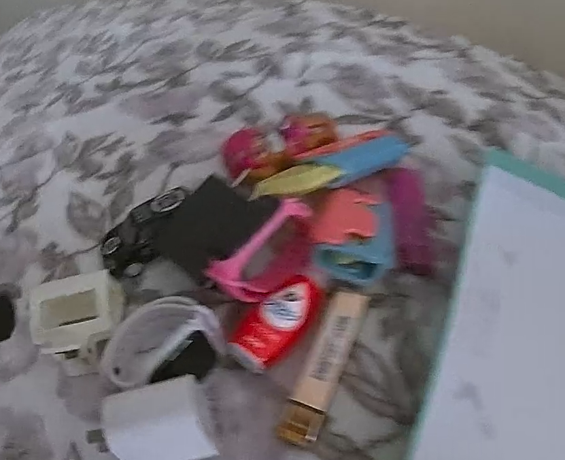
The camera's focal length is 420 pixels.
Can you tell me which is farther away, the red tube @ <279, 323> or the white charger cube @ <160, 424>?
red tube
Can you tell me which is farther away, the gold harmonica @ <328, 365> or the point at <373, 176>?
point at <373, 176>
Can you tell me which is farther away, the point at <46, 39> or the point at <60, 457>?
point at <46, 39>
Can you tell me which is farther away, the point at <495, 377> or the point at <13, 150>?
point at <13, 150>
